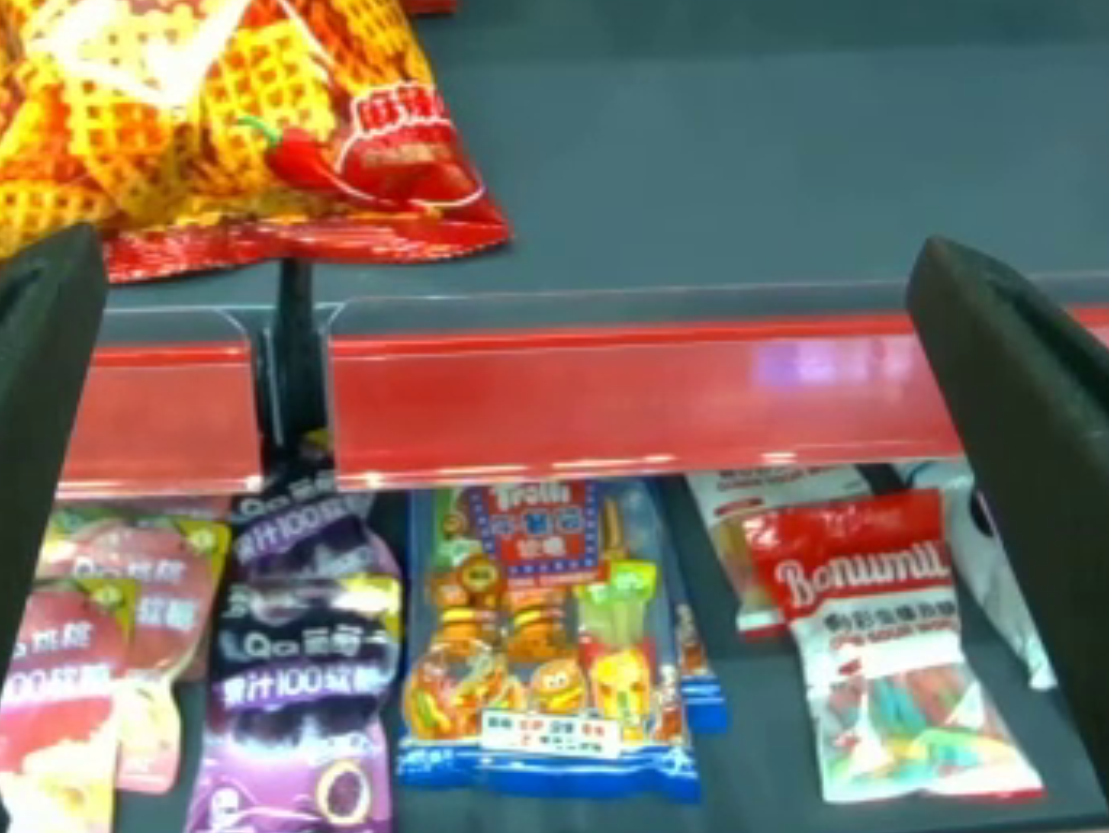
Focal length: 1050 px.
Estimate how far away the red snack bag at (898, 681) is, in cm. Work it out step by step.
Real size ≈ 17.2 cm
Edge pixels: (844, 501), (933, 794)
Apparent size = sqrt((933 - 844)^2 + (794 - 501)^2) = 306 px
Depth = focal length * real size / apparent size = 1050 * 17.2 / 306 = 59.0 cm
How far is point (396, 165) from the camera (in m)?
0.27
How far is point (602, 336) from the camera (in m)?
0.27
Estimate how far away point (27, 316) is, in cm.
10.9
